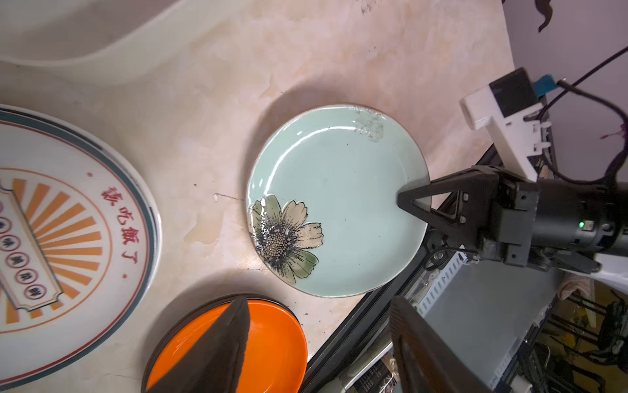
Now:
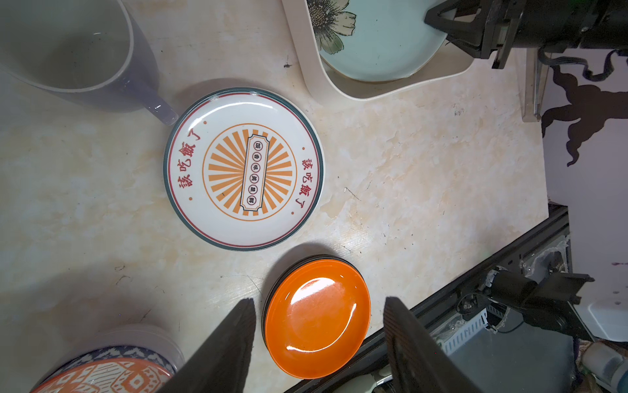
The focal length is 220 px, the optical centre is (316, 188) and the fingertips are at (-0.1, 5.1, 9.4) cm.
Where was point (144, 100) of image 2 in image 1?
out of view
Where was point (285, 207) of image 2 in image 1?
[109, 273]
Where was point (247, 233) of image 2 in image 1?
[57, 337]
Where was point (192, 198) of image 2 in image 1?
out of view
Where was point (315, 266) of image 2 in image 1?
[212, 317]
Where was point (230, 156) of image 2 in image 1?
out of view
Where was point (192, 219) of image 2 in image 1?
out of view
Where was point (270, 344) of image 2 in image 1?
out of view
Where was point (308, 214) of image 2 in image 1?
[149, 267]
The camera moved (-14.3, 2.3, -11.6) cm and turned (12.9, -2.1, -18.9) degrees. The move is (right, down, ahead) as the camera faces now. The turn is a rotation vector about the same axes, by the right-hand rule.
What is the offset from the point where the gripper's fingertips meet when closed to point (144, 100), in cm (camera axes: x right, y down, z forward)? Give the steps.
Match in image 1: out of view, so can't triangulate
Depth ≈ 18.0 cm
Right of the camera ≈ -14.2 cm
Down from the camera ≈ -6.8 cm
From the fingertips = (right, down, depth) - fingertips = (-14.2, -6.8, 18.0) - (-0.1, 5.1, 9.4) = (-14.1, -11.9, 8.6) cm
Would the fingertips close on that exact spot? no
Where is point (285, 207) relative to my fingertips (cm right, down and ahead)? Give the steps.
Match in image 1: (109, 273)
Lens distortion: small
With the camera's turn undone = (109, 273) rotated by (-12.9, 2.1, 18.9) degrees = (83, 253)
Disparity in x = 83 - 285 = -202 px
Pixels from centre = 83 - 316 = -233 px
Depth = (focal length × move right - pixels from centre × move ahead) / disparity = (220 × (-14.3) - (-233) × (-11.6)) / (-202) = (-3146 - 2702.8) / (-202) = -5848.8 / (-202) = 29.0 cm
Right of the camera = (x - centre x) × depth / focal length = (285 - 316) × 29.0 / 220 = -4.1 cm
Down from the camera = (y - centre y) × depth / focal length = (207 - 188) × 29.0 / 220 = 2.5 cm
From the fingertips = (right, down, depth) - fingertips = (-4.1, 2.5, 29.0) - (-0.1, 5.1, 9.4) = (-4.0, -2.6, 19.6) cm
Would the fingertips close on that exact spot? no
